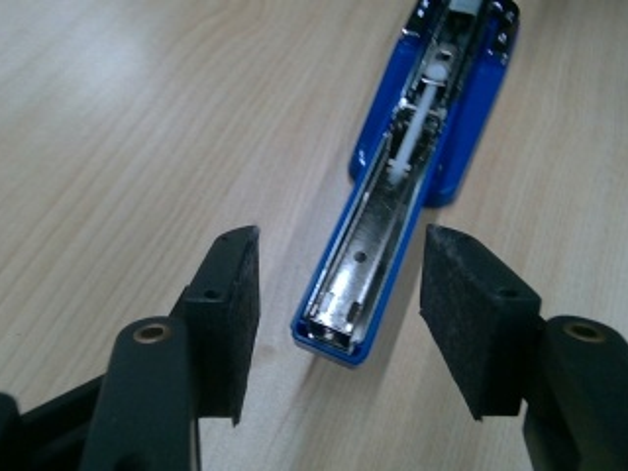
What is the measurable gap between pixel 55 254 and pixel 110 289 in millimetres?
34

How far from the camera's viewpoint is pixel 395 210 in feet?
0.499

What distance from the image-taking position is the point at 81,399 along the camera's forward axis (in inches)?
2.52

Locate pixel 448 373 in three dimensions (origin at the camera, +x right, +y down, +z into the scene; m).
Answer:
(0.049, 0.051, 0.158)

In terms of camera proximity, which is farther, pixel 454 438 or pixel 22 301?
pixel 22 301

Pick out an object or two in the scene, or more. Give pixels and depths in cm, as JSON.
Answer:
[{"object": "open stapler", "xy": [393, 224], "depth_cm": 14.9}]

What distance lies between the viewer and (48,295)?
0.585 ft

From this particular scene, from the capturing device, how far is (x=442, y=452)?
0.481ft

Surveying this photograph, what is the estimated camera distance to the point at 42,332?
6.73 inches

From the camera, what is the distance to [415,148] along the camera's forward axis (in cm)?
16.6

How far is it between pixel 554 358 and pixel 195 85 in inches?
8.63

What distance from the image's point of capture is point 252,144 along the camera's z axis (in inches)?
8.30

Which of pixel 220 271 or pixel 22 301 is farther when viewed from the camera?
pixel 22 301

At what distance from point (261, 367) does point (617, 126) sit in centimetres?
19.8

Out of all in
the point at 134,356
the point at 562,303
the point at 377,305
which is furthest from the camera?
the point at 562,303

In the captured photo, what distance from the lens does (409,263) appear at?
0.179 meters

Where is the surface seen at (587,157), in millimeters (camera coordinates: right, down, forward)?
(125, -35, 198)

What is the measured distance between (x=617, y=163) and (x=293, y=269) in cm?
15.4
